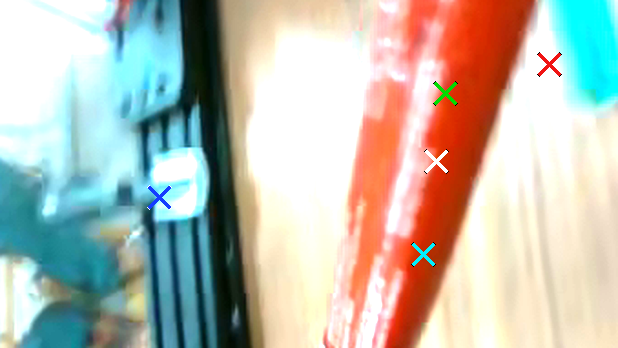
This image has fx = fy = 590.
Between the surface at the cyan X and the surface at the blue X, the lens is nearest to the surface at the cyan X.
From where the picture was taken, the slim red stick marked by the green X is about 2.3 inches away.
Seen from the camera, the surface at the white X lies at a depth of 2.4 inches.
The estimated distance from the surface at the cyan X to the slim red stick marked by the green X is 0.7 inches.
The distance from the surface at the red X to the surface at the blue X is 7.8 inches.
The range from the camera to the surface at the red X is 7.1 inches.
